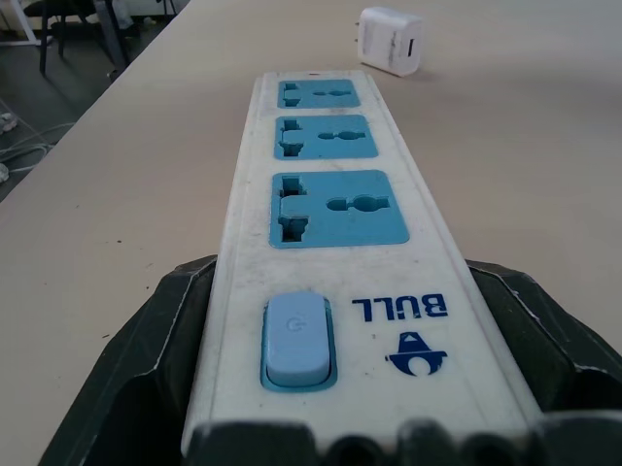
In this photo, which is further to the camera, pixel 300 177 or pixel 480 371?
pixel 300 177

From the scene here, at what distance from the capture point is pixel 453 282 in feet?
0.249

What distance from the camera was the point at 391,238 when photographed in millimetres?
87

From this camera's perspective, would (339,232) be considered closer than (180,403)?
No

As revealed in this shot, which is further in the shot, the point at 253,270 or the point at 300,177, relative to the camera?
the point at 300,177

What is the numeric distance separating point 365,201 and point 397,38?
0.206m

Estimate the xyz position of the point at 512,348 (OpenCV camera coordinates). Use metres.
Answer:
(0.038, 0.021, 0.069)

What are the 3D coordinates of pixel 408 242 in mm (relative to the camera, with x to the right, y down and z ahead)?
(23, 2, 85)

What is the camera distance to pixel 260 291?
7.5 centimetres

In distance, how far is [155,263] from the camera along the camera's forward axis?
0.139 meters

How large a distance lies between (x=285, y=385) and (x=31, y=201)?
167 mm

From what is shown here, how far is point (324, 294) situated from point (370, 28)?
0.254 metres

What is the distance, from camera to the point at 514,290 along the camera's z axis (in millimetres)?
72

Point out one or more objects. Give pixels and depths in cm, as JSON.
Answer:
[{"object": "pale blue rocker switch", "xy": [297, 340], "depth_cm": 6.4}]

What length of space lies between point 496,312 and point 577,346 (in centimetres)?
1.5

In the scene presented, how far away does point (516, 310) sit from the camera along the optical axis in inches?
2.73

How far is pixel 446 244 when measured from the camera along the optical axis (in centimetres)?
8.5

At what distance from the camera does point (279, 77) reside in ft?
0.558
